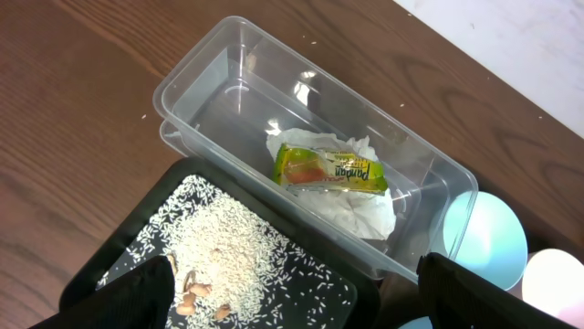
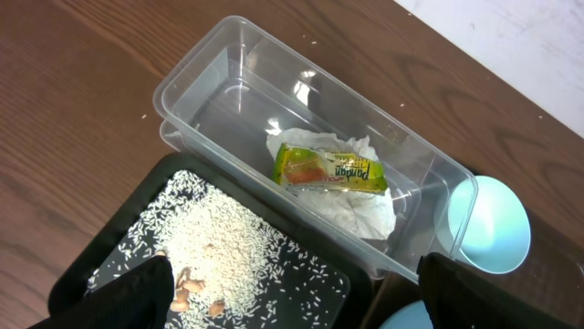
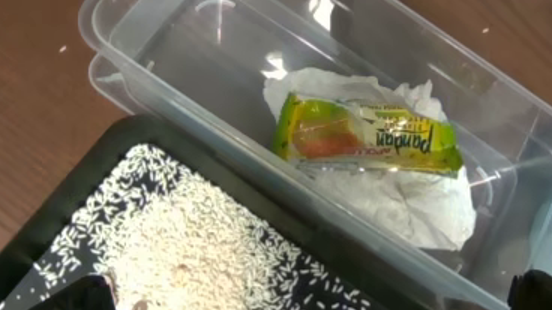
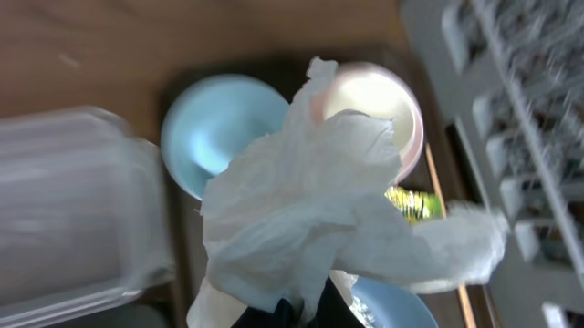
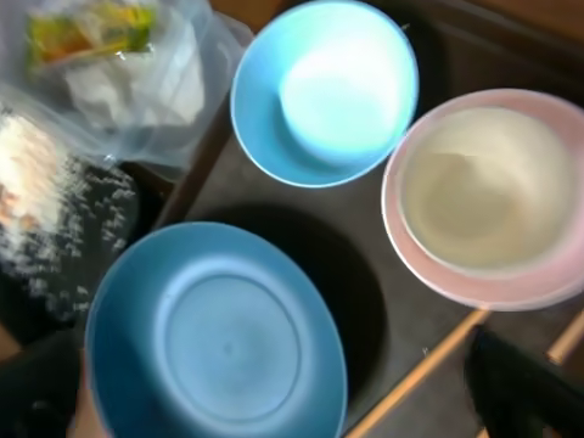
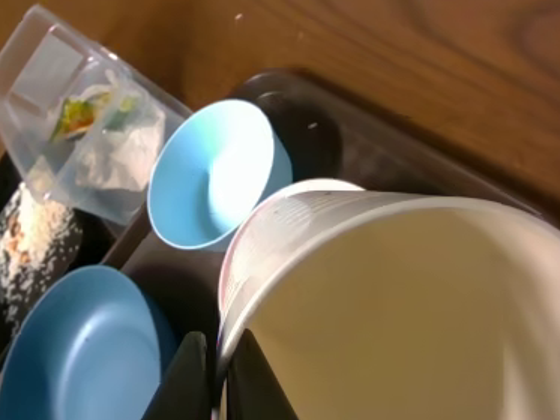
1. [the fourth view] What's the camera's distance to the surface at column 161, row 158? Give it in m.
0.303
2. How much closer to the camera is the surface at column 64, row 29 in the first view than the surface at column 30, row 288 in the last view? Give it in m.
0.150
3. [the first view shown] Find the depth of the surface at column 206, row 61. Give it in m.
0.305
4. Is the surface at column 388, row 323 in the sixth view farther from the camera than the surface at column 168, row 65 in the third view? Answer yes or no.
No.
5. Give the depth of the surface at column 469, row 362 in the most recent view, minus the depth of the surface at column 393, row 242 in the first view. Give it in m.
-0.242
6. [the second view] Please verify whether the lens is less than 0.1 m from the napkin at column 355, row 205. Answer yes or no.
No.
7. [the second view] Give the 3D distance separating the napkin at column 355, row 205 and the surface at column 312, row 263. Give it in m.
0.086
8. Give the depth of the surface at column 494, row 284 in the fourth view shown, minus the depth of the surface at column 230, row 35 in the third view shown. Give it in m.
-0.083
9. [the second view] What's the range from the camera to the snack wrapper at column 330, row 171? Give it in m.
0.348
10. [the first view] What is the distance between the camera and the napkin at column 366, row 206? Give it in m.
0.360
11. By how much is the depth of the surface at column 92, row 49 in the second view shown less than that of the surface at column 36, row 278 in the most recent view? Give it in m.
0.147
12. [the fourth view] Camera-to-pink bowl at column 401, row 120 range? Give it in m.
0.247
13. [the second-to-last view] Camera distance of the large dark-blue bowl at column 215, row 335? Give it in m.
0.318
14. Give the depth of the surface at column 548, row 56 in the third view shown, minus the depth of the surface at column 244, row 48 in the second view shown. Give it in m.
0.103
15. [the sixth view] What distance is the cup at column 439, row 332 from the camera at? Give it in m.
0.141
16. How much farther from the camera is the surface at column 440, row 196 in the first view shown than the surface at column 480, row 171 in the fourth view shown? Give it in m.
0.057
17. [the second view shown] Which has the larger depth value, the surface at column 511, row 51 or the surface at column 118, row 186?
surface at column 511, row 51
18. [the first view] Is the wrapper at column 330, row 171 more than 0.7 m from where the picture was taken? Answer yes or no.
No.
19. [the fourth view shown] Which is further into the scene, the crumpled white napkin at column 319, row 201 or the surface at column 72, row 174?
surface at column 72, row 174
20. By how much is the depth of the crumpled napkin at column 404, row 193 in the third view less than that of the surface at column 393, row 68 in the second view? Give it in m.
0.115
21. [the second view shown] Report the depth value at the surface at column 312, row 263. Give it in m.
0.356
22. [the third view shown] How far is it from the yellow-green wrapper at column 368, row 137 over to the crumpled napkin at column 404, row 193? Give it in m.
0.049
